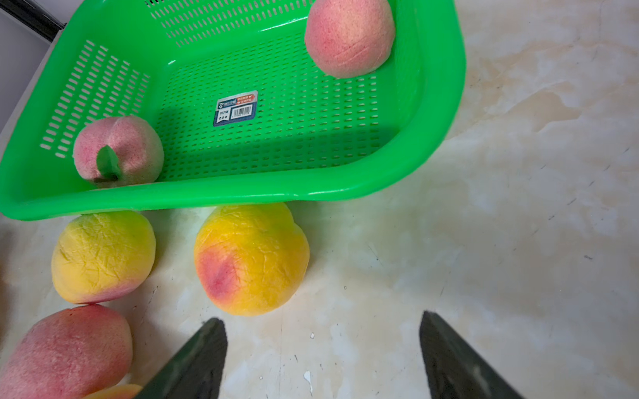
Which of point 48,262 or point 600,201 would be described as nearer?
point 600,201

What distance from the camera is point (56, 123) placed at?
0.262 meters

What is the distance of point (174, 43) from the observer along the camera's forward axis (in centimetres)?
33.4

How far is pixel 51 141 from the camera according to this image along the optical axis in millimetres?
260

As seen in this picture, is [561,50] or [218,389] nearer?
[218,389]

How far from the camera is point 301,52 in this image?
28.7cm

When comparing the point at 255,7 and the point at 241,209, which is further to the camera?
the point at 255,7

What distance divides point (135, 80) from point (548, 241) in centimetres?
44.4

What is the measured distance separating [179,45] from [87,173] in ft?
0.617

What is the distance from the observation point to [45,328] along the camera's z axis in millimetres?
204

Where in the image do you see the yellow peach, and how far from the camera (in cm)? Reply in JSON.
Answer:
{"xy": [250, 257], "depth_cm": 16.1}

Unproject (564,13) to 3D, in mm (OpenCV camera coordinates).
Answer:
(198, -140, 199)

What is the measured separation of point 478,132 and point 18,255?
55.5 cm

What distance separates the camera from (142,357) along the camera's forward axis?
245 millimetres

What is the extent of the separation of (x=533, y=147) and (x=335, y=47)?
0.534 ft

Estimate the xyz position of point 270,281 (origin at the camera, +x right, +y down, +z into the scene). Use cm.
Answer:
(-3.0, 4.7, 16.5)

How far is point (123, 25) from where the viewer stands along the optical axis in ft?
1.011

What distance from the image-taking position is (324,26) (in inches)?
7.78
